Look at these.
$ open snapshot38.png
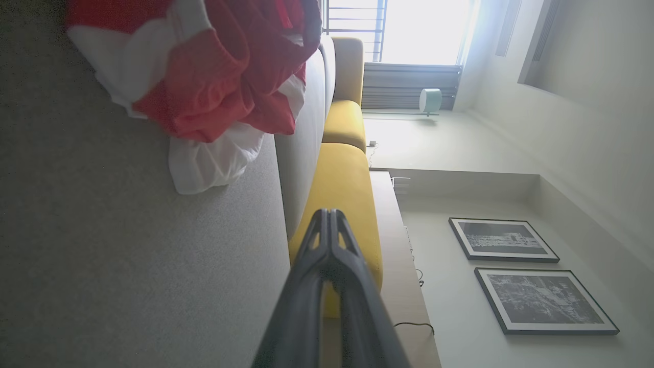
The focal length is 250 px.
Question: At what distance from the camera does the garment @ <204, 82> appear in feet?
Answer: approximately 0.4ft

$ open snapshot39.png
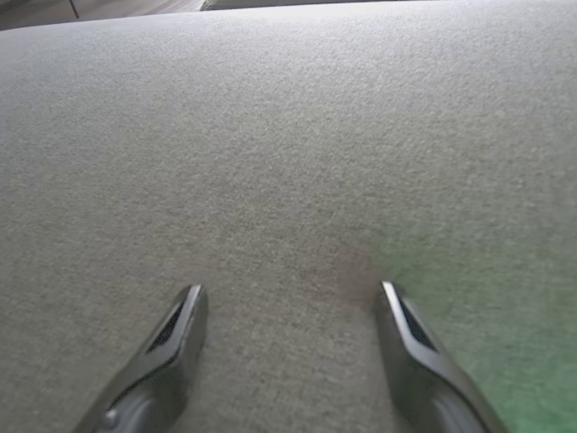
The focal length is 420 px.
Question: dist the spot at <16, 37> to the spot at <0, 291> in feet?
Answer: approximately 1.0ft

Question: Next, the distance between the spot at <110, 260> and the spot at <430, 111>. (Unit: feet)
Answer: approximately 0.4ft

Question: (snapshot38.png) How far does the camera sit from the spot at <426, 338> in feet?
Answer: approximately 3.1ft

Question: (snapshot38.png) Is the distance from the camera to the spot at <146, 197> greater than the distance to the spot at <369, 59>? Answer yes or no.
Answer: no

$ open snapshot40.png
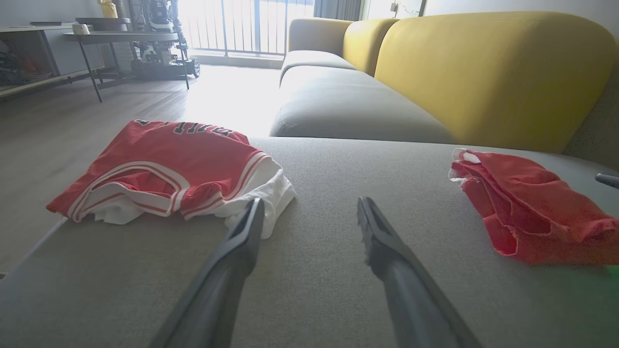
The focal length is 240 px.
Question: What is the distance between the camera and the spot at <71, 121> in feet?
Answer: approximately 4.8ft

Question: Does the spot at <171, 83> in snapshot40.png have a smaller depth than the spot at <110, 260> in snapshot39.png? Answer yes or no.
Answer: no

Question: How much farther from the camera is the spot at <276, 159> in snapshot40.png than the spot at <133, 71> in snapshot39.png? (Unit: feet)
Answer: 0.6ft

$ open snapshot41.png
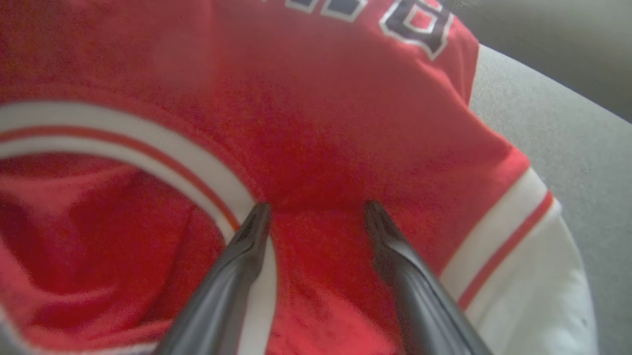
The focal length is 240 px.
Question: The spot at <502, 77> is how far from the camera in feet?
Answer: approximately 0.6ft

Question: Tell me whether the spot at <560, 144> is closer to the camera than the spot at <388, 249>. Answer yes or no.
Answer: no

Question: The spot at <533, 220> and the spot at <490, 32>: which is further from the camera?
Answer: the spot at <490, 32>

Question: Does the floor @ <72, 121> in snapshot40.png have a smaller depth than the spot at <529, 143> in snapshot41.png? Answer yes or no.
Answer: no

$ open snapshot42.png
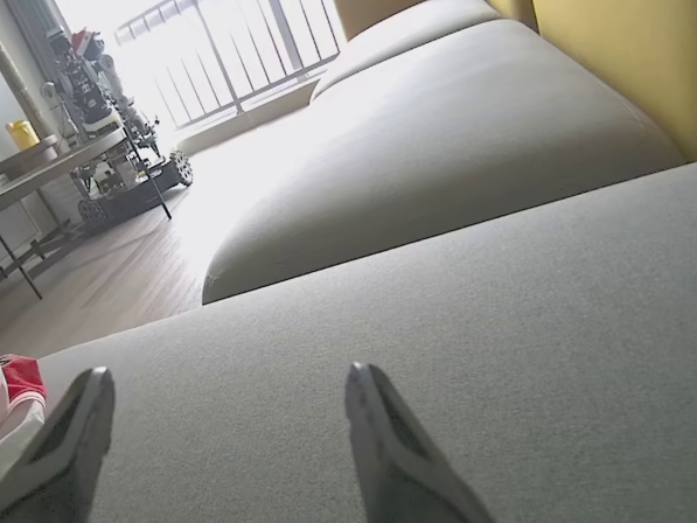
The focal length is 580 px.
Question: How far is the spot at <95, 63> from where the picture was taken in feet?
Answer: approximately 10.0ft

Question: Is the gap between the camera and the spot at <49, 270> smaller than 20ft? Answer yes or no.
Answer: yes

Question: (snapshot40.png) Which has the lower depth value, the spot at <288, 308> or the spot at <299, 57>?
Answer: the spot at <288, 308>

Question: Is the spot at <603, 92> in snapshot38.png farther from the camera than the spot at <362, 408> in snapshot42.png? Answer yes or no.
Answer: yes

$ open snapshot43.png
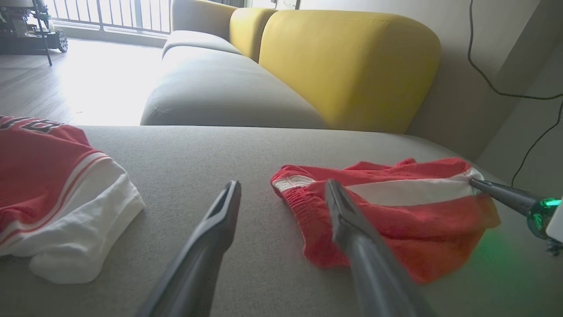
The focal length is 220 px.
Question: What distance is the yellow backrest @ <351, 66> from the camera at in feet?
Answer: approximately 2.2ft

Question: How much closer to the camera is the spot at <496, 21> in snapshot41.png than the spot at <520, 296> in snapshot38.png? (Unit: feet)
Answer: 3.6ft

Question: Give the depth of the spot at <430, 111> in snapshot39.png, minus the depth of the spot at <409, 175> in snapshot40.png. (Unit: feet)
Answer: -0.7ft

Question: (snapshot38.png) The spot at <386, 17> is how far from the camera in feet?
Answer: approximately 11.2ft

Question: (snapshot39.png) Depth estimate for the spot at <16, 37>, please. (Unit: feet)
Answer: approximately 1.1ft

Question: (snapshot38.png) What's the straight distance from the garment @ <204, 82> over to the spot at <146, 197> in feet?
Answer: approximately 0.3ft

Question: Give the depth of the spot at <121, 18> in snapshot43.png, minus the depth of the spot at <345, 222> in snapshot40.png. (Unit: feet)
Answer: 8.7ft

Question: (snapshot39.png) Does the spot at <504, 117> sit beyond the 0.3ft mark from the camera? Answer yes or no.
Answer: yes

